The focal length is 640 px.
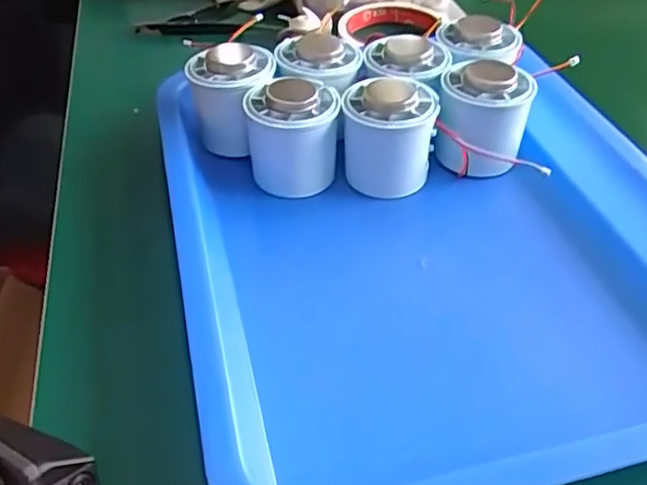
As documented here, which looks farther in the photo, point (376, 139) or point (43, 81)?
point (43, 81)

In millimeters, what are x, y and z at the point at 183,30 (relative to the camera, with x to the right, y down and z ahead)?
(-118, -179, 536)

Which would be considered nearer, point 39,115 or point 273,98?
point 273,98

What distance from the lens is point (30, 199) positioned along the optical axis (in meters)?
0.762

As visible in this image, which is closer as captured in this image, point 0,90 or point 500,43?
point 500,43

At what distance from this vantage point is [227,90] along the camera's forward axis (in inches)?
14.84

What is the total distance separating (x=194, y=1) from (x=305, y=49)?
22.7 centimetres

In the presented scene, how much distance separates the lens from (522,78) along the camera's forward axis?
0.377m

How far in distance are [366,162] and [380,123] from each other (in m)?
0.029

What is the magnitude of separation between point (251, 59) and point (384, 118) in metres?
0.094

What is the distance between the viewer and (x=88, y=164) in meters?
0.493

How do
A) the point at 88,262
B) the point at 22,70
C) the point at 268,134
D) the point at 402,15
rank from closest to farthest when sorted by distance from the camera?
1. the point at 268,134
2. the point at 88,262
3. the point at 402,15
4. the point at 22,70

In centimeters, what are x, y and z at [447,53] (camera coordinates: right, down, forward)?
(7.8, -11.9, 40.1)

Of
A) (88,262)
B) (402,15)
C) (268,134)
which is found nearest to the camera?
(268,134)

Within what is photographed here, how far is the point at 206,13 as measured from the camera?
1.844 feet

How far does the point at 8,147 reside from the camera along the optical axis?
761mm

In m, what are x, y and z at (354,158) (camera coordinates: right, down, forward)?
(0.018, -0.049, 0.373)

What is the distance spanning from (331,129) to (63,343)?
29.9 centimetres

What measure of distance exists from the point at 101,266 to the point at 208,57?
0.646ft

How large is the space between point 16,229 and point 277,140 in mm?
572

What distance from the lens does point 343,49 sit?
39.9 centimetres

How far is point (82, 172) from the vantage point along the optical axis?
1.629 ft

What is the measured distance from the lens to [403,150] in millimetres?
357
